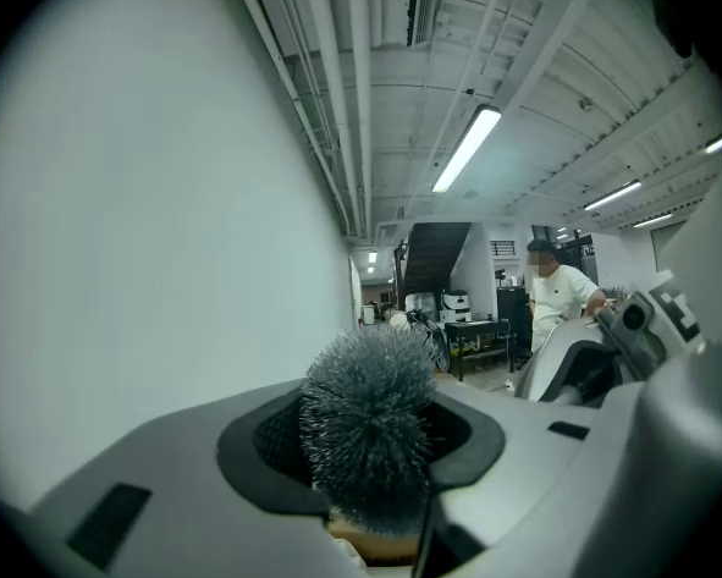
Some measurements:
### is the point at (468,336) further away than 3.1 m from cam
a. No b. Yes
a.

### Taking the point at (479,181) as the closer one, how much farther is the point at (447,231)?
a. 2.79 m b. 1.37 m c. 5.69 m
b.

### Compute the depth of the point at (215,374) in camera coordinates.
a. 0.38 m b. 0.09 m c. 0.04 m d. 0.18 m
a.

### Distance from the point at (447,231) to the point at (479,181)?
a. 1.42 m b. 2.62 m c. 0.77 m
a.

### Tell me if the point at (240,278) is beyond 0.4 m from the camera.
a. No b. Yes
b.

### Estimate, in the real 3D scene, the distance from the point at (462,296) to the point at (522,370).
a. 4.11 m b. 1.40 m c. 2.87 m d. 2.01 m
d.

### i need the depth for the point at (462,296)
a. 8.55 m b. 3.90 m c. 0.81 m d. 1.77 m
b.

